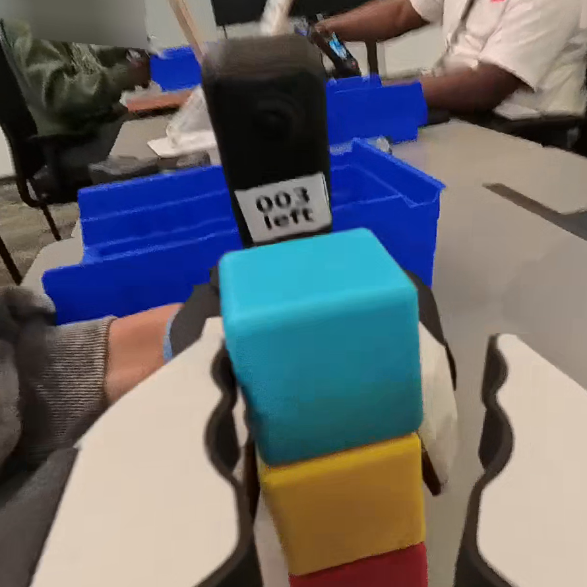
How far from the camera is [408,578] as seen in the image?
0.482ft

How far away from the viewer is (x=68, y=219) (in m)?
3.695

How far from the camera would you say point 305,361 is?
11.4 centimetres

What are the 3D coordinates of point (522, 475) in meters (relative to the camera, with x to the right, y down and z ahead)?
(0.037, 0.029, 0.077)

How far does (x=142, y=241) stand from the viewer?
57.1cm

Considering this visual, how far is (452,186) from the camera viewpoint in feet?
2.444

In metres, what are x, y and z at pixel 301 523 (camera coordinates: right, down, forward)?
(0.003, 0.060, 0.131)

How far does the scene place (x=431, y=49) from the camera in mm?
3992

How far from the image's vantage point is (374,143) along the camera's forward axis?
0.897m

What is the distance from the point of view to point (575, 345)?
358mm

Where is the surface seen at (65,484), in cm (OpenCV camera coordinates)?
(-3.4, 3.0, 8.4)

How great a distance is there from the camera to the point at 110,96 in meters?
2.155
